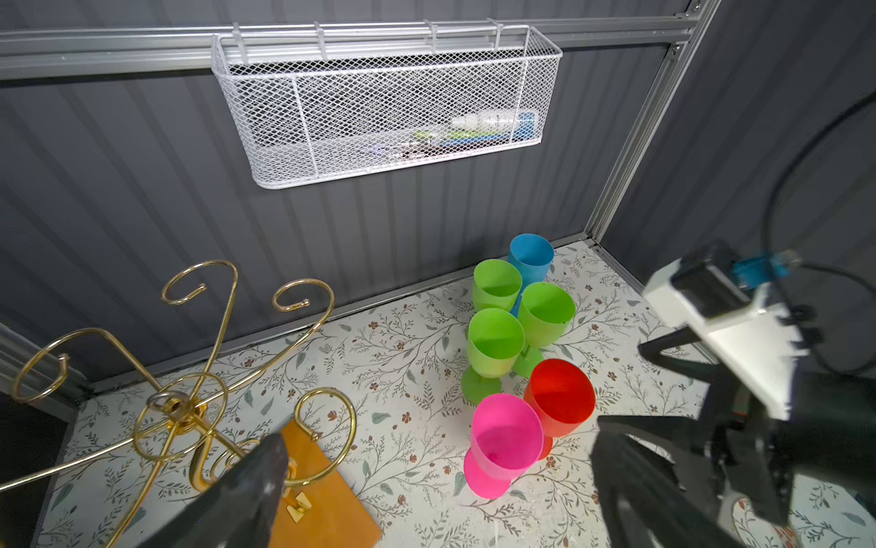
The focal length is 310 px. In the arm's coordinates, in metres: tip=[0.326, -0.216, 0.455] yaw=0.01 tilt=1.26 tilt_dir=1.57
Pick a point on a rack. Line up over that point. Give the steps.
Rack: pixel (179, 408)
Going straight down, the gripper lands: below the picture
Offset right in the picture ≈ -0.174 m
Offset up in the picture ≈ 0.062 m
Picture right, in the arm's axes = (cos(yaw), sin(yaw)) = (cos(0.01), sin(0.01)) = (1.000, 0.010)
Picture up, in the arm's axes = (-sin(yaw), cos(yaw)) = (-0.010, 1.000)
Move = offset right · picture right + offset up · picture up = -0.174 · (1.000, 0.010) + 0.062 · (-0.010, 1.000) = (-0.175, 0.060) m
Goal = tip + move = (0.326, -0.216) + (-0.175, 0.060) = (0.151, -0.156) m
Length of the move = √((-0.175)² + 0.060²) = 0.185 m
Lined up before the move (within 0.02 m)? 0.185 ≥ 0.02, so no
